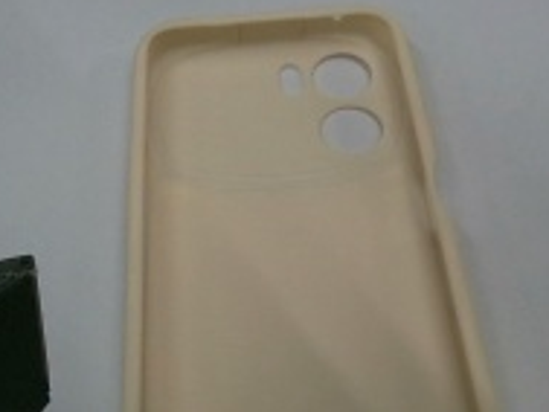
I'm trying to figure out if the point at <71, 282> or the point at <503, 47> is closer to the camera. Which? the point at <71, 282>
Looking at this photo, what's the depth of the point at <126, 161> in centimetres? 18.0 cm
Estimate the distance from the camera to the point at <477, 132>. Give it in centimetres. 18.4 cm
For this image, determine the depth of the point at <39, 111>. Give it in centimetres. 19.2 cm
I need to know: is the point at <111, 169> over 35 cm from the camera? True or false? false
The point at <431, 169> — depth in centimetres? 17.2 cm
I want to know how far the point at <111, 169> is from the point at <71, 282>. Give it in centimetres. 3.6 cm
